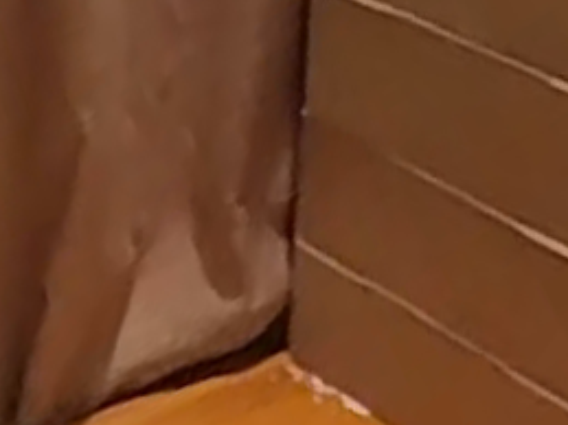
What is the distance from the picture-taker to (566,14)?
2.542 feet

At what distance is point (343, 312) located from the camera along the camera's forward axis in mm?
1012

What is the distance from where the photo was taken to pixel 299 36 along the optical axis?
95.3 cm

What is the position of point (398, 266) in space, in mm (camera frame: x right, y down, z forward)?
(72, 34, 959)

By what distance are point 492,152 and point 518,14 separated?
0.091 m

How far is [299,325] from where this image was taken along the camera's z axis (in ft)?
3.456

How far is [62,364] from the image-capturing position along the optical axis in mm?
1004

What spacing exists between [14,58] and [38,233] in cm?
12.5

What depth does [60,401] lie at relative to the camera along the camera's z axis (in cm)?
102.1

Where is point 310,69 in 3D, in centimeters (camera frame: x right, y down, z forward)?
(1.7, -9.1, 96.1)

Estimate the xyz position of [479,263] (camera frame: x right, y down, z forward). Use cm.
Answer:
(11.6, 3.1, 90.1)

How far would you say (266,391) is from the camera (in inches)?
41.23

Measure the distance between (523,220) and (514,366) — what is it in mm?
99

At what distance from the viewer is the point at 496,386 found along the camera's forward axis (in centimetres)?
92.5

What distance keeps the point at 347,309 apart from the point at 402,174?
123mm

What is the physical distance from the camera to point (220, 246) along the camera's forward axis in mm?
1014

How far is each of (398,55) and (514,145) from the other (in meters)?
0.097
